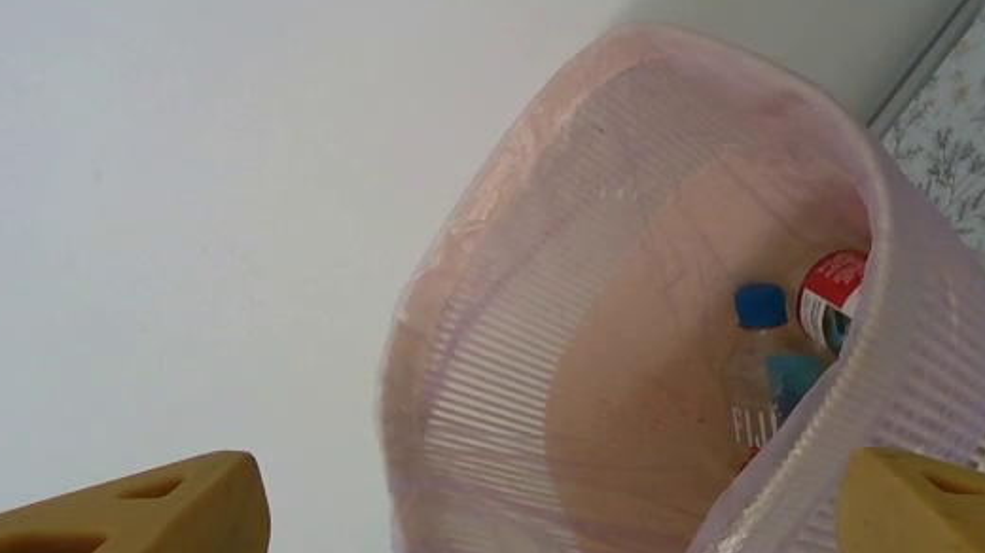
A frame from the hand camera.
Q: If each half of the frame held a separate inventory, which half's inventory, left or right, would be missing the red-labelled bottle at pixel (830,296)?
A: Left
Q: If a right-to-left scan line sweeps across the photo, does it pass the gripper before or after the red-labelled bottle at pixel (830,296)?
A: After
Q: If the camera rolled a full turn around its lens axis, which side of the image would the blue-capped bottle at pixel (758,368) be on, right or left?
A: Right
